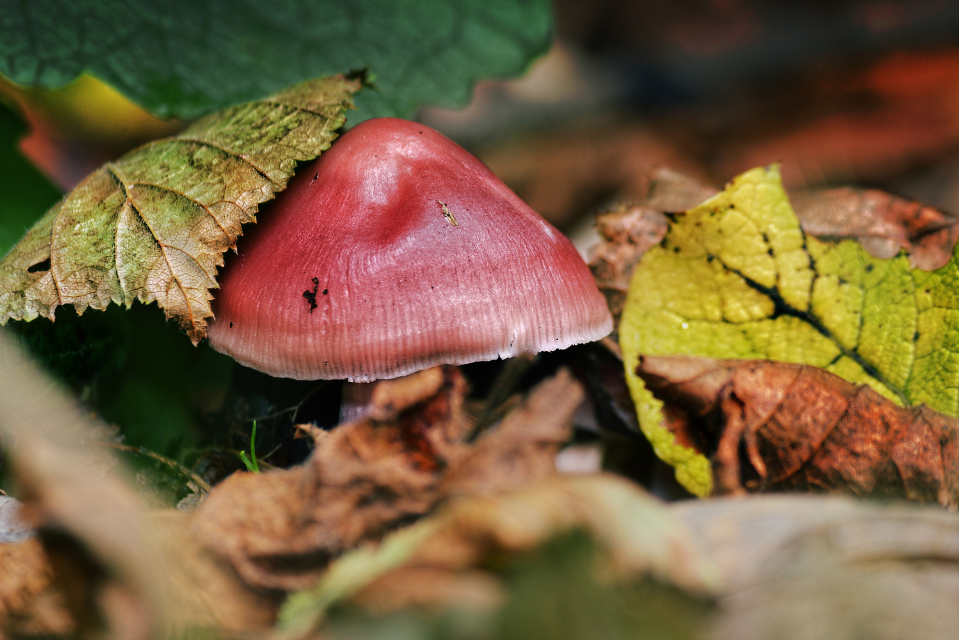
I need the actual distance from the brown dried leaf at (499, 539) to the twig at (161, 460), not the on-screen one. (Unit: centimeters)
5.1
Given the curled brown leaf at (379, 476) and the yellow leaf at (787, 309), return the one closer to the camera.
curled brown leaf
how far apart the curled brown leaf at (379, 476) and the mushroom at (399, 268)
(Unit: centimeters)
2.6
